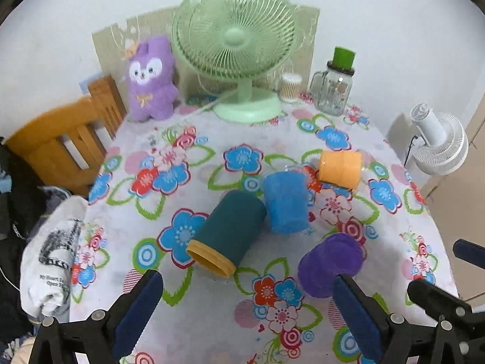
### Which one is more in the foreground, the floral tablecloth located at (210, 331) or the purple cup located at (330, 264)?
The nearer one is the purple cup.

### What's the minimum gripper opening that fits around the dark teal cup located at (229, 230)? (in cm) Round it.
That'd be about 6 centimetres.

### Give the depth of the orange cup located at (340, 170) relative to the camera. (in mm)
Estimated at 306 millimetres.

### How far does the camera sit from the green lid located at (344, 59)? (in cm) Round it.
34 centimetres.

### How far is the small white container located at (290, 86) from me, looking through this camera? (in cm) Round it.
Looks like 46 centimetres.

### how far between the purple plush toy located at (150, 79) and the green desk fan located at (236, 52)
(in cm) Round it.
Just about 24 centimetres.

